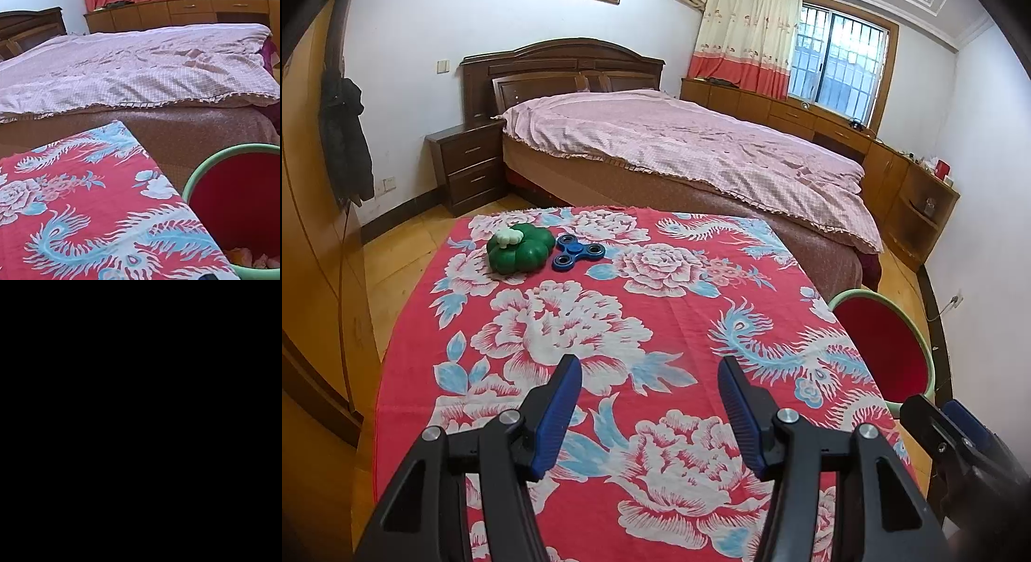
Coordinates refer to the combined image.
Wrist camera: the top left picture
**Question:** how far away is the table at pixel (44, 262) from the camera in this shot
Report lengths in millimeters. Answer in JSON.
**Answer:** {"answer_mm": 261}

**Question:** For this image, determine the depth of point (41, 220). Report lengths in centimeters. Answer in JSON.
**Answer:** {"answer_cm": 32.2}

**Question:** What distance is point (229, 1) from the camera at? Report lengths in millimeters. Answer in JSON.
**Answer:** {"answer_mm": 2592}

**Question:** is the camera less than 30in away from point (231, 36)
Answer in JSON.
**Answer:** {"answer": false}

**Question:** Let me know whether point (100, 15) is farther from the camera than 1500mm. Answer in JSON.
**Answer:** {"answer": true}

